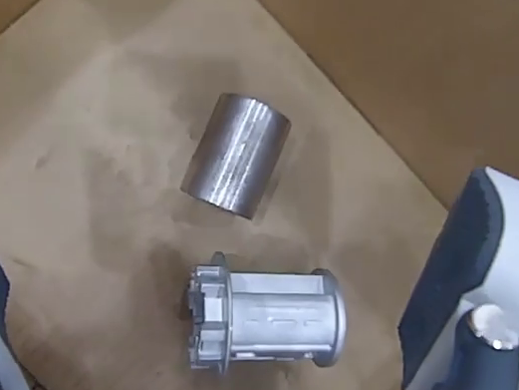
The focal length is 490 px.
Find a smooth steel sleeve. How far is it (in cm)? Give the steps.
Location: (237, 158)
Edges: (213, 208), (262, 102)
Apparent size = √((262 − 213)² + (208 − 102)²) = 117 px
Real size ≈ 5.2 cm
Depth = focal length × real size ÷ apparent size = 490 × 5.2 ÷ 117 = 21.8 cm
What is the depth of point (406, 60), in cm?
18.9
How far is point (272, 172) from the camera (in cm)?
23.2
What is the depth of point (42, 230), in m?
0.237
